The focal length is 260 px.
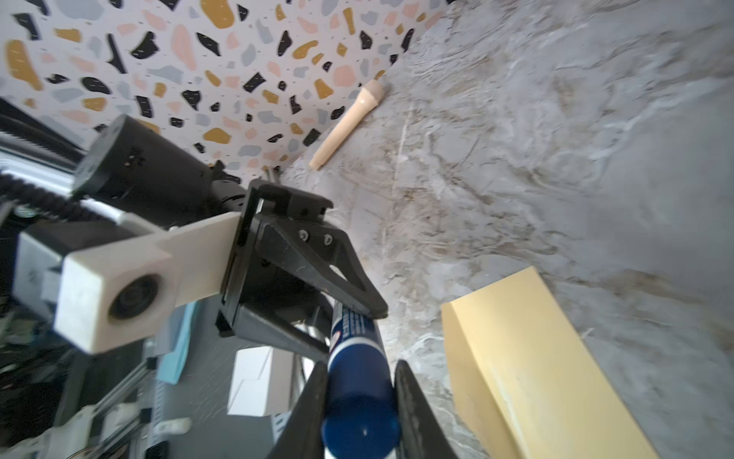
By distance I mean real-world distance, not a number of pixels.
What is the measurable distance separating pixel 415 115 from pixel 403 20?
297mm

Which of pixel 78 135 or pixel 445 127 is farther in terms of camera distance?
pixel 78 135

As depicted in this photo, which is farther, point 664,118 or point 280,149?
point 280,149

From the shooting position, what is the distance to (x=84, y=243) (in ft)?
0.315

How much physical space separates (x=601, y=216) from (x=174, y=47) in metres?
0.777

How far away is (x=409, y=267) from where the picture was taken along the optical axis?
0.410 m

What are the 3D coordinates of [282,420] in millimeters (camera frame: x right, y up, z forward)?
(-129, -297, 423)

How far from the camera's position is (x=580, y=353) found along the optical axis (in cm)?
27.0

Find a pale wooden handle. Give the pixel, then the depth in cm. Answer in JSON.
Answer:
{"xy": [345, 123], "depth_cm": 59.7}

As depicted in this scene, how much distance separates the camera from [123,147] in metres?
0.157

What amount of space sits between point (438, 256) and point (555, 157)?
0.671 ft

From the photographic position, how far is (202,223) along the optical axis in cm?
14.6

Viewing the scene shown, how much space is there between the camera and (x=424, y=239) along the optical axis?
41.4cm

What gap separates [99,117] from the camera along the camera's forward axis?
55.2cm

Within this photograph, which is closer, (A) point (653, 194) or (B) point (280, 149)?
(A) point (653, 194)

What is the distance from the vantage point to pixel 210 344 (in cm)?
59.1

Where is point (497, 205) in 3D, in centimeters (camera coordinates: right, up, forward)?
(19.7, 2.9, 37.4)

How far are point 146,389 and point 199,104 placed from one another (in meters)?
0.683
